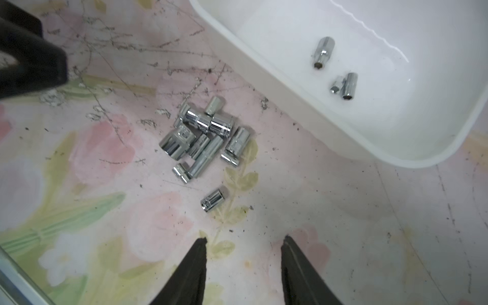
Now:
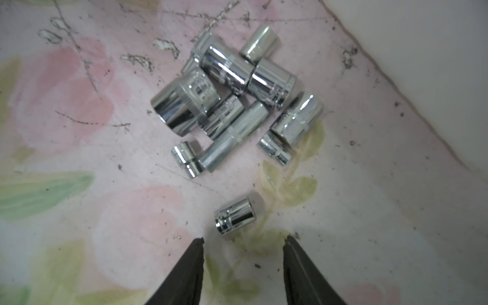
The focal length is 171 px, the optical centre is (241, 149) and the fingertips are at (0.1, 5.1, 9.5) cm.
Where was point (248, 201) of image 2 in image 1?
[219, 191]
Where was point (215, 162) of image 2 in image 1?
[197, 172]
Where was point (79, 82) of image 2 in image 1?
[112, 139]
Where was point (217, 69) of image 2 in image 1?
[192, 122]
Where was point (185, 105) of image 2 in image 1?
[177, 143]
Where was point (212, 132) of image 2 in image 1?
[194, 155]
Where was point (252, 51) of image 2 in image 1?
[209, 110]
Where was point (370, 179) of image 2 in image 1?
[287, 167]
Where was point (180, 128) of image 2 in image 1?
[175, 156]
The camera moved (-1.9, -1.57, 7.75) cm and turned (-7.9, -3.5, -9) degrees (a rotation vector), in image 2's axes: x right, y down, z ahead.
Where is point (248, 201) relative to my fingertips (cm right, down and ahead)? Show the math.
Same point in image 1: (219, 191)
Lens distortion: small
Without the rotation = (219, 191) rotated by (7.9, 3.5, 9) degrees = (226, 164)
Shift in y = 164 - 201 = -37 px
Pixels from centre = 164 - 149 = 15 px
Depth = (focal length * move down - pixels from centre * move ahead) / shift = (171 * (-1.57) - 15 * 7.75) / (-37) = (-268.47 - 116.25) / (-37) = -384.72 / (-37) = 10.4 cm
Right of the camera: about 0.5 cm
Down from the camera: about 2.9 cm
From the fingertips = (right, down, depth) - fingertips = (0.5, 2.9, 10.4) - (0.1, 5.1, 9.5) = (0.4, -2.2, 0.9) cm
Is that point where the fingertips would close? no
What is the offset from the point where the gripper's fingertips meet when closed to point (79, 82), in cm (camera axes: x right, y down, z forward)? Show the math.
Same point in image 1: (112, 139)
Lens distortion: small
Without the rotation = (112, 139) rotated by (7.9, 3.5, 9) degrees = (130, 97)
Shift in x = 130 - 79 = 51 px
Pixels from centre = 130 - 241 = -111 px
Depth = (focal length * move right - pixels from centre * move ahead) / shift = (171 * (-1.9) - (-111) * 7.75) / 51 = (-324.9 - (-860.25)) / 51 = 535.35 / 51 = 10.5 cm
Right of the camera: about -9.9 cm
Down from the camera: about -3.9 cm
From the fingertips = (right, down, depth) - fingertips = (-9.9, -3.9, 10.5) - (0.1, 5.1, 9.5) = (-10.0, -9.0, 1.0) cm
Is that point where the fingertips would close? no
